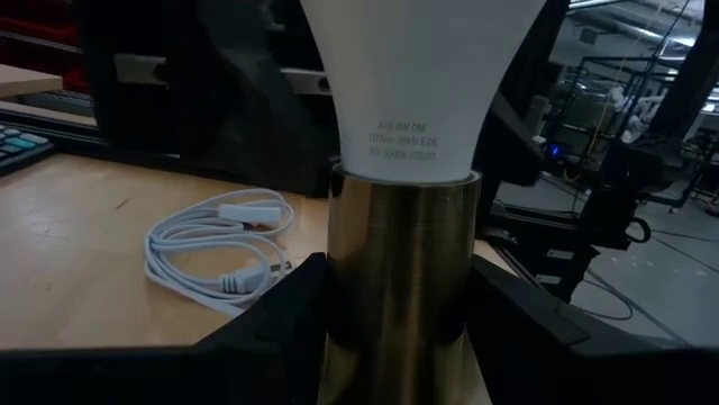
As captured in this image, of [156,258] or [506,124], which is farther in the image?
[156,258]

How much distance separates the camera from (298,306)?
0.071 meters

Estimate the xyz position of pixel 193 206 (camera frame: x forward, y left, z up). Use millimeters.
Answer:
(367, 171, -1)

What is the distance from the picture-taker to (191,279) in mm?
261

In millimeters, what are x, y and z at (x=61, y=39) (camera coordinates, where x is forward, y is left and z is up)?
(2532, 2119, 1162)

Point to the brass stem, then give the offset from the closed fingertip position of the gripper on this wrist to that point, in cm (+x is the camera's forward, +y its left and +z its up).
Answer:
(338,294), offset (-2.2, 1.6, -0.2)

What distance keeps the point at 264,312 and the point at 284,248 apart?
28.3cm

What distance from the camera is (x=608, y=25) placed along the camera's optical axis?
3951 mm

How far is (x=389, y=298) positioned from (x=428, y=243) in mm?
15

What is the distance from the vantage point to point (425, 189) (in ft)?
0.249

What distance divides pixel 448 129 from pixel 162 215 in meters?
0.345

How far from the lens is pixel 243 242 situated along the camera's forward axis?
0.333m

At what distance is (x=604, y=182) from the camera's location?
1.820 ft

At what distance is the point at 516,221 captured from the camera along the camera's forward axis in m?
0.535

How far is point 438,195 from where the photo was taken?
0.251 feet

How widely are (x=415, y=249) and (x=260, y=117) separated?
0.060 metres

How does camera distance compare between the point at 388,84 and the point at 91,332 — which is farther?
the point at 91,332

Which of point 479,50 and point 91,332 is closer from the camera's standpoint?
point 479,50
